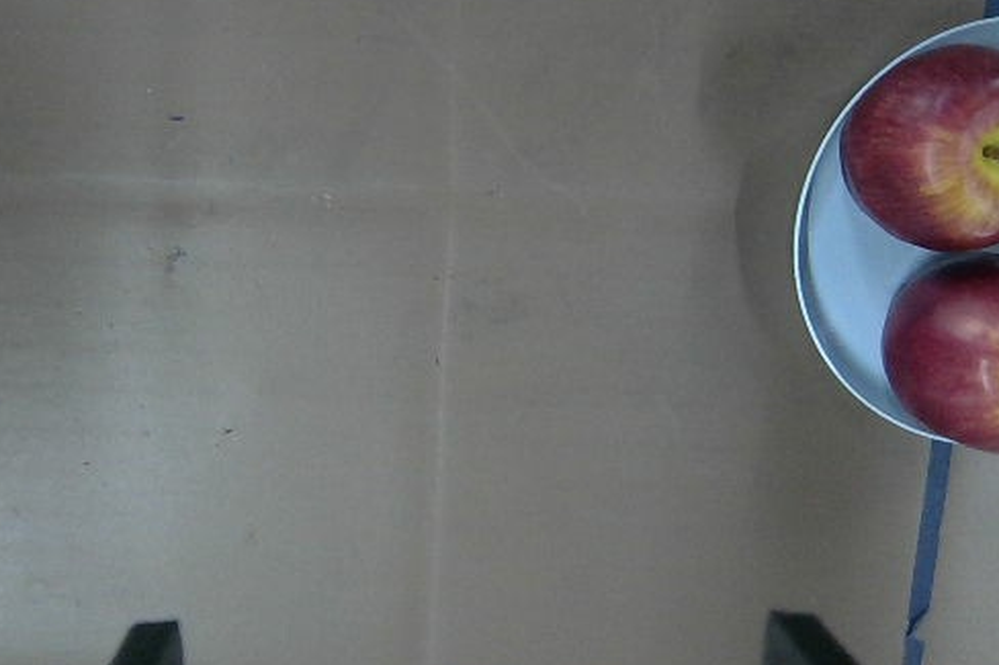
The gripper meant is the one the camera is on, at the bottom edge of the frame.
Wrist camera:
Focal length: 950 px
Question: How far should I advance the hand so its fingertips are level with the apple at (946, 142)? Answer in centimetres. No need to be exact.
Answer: About 20 cm.

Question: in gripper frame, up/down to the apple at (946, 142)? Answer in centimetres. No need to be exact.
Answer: 10 cm up.

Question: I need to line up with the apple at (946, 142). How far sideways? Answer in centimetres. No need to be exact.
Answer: 19 cm to the right.

